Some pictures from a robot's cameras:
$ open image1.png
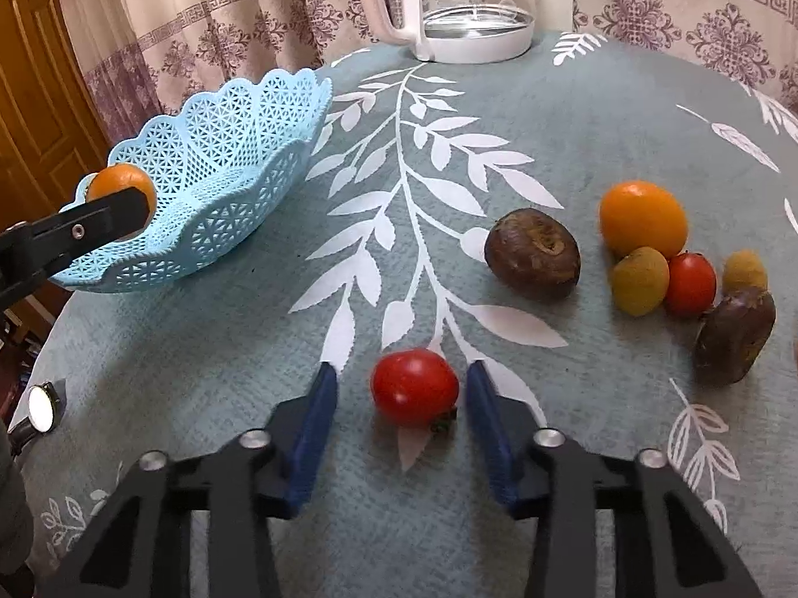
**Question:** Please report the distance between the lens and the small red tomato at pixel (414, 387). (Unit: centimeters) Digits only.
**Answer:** 10.8

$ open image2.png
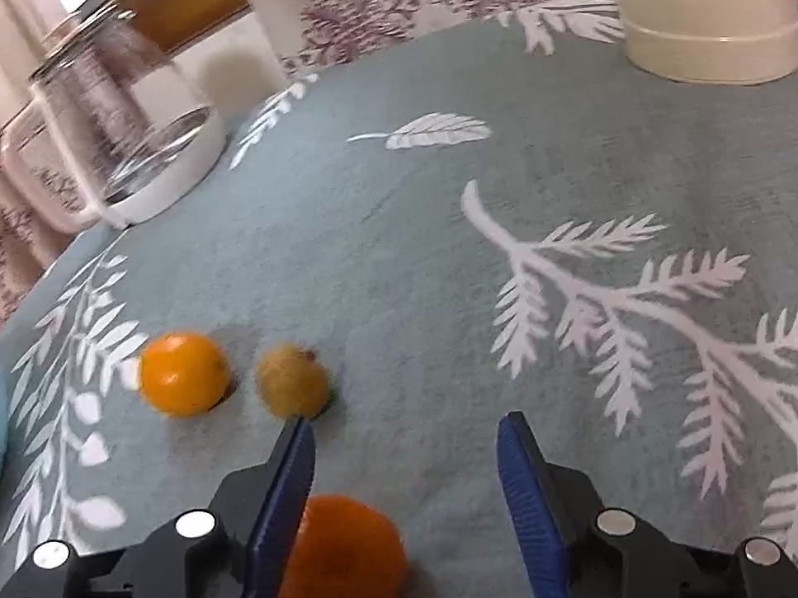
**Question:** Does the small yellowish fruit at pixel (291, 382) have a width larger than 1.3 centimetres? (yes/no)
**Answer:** yes

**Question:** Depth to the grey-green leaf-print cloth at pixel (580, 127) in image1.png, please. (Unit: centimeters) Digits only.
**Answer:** 21.1

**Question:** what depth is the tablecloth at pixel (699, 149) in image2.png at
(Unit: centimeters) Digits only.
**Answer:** 19.3

